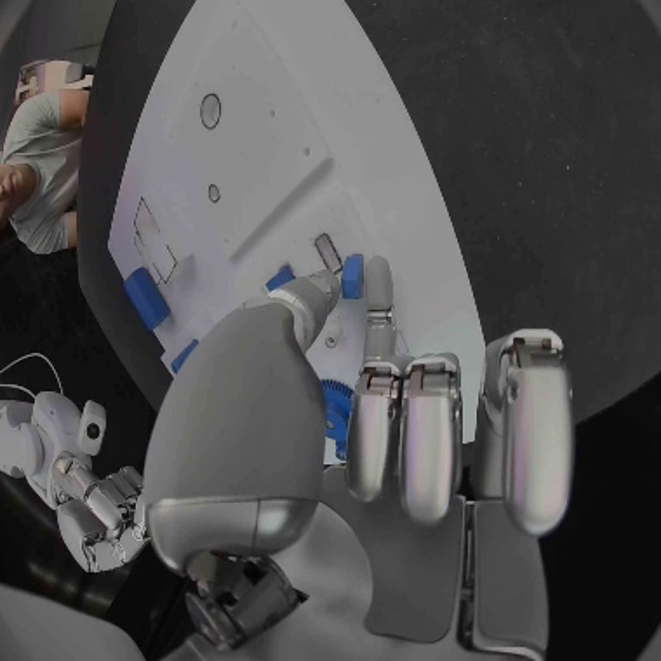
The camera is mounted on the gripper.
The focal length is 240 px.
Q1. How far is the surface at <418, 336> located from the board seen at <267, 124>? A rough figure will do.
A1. 15 cm.

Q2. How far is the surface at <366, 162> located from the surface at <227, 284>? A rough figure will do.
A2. 15 cm.

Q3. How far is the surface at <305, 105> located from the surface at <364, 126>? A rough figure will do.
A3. 4 cm.

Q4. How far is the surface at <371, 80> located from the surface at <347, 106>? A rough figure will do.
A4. 2 cm.

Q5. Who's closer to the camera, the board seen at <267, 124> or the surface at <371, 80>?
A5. The surface at <371, 80>.

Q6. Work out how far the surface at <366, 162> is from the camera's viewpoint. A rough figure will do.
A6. 13 cm.

